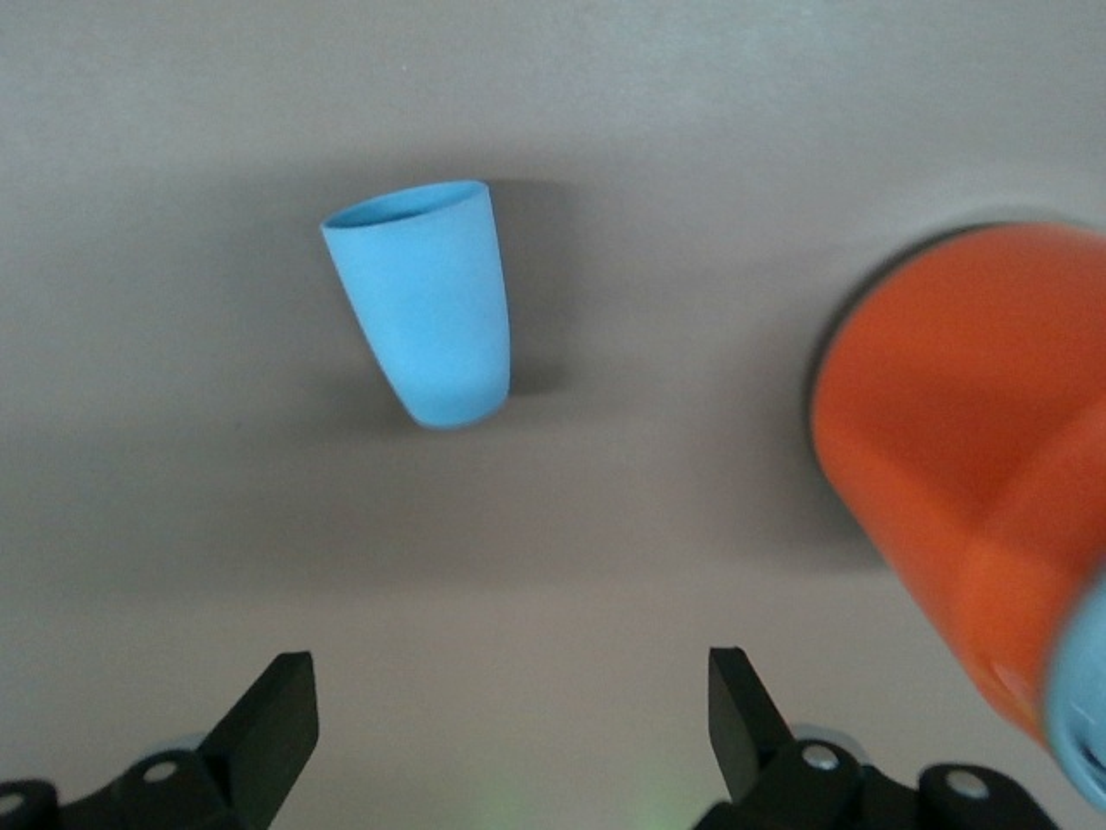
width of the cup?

Roughly 0.072 m.

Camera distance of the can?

Roughly 0.230 m.

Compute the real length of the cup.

Roughly 0.117 m.

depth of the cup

Roughly 0.303 m.

